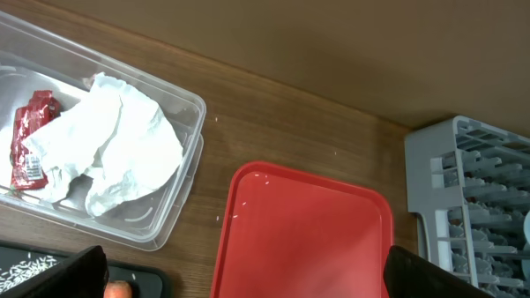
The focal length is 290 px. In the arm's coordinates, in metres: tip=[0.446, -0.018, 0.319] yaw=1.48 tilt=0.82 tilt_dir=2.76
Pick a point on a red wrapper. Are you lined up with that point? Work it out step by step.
Red wrapper: pixel (37, 114)
Where the gripper would land if it went straight down: (176, 255)
Offset right in the image ≈ -0.191 m
Offset up in the image ≈ 0.169 m
Image right, in the arm's axes = (cos(yaw), sin(yaw)) = (cos(1.48), sin(1.48)) = (0.091, 0.996)
Image up, in the arm's axes = (-sin(yaw), cos(yaw)) = (-0.996, 0.091)
Move = offset right × image right + offset up × image up = -0.191 × (0.091, 0.996) + 0.169 × (-0.996, 0.091) = (-0.186, -0.175) m
Target = tip + move = (0.446, -0.018) + (-0.186, -0.175) = (0.260, -0.193) m
Length of the move = √((-0.186)² + (-0.175)²) = 0.255 m
Lined up (within 0.02 m)? 0.255 ≥ 0.02, so no
